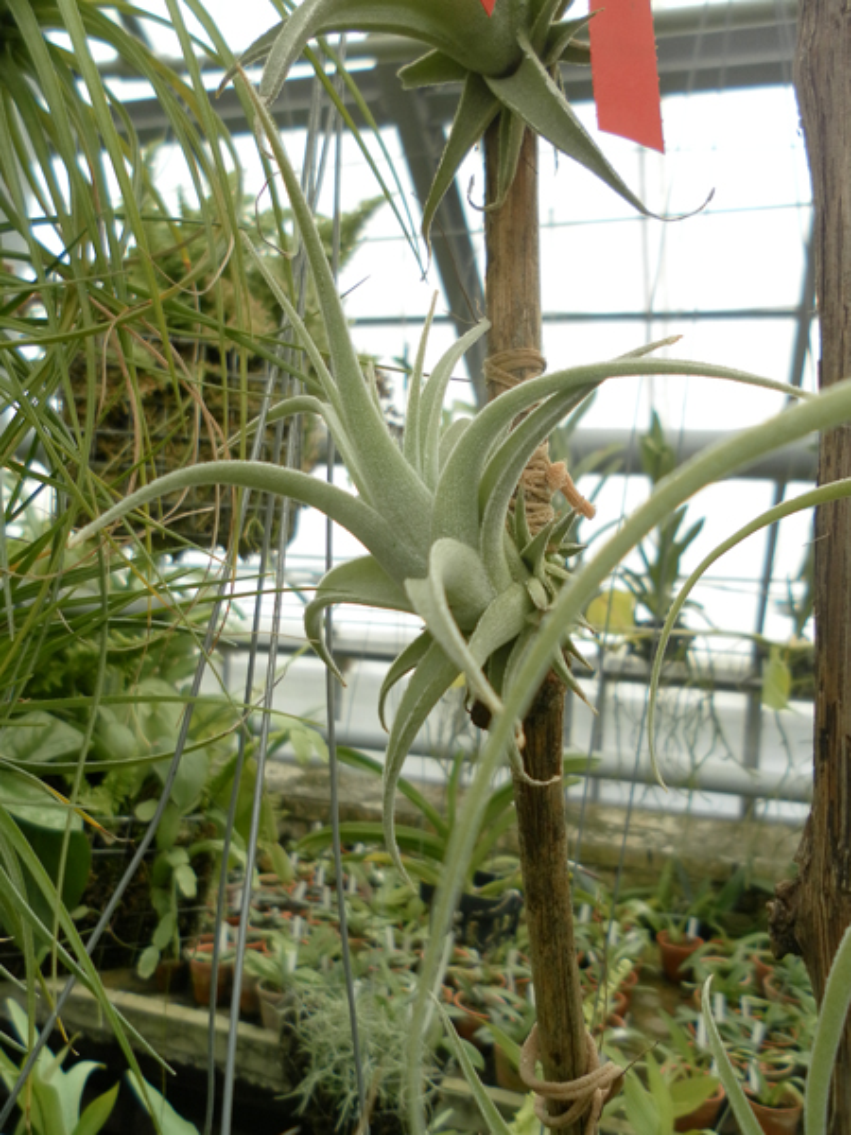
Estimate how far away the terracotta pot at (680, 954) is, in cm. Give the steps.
Edge pixels: (666, 930), (666, 980)
Actual size: about 10.2 cm
Size in the image = 980 - 930 = 50 px
Focal length: about 920 px
Depth = focal length * actual size / size in the image = 920 * 10.2 / 50 = 187.7 cm
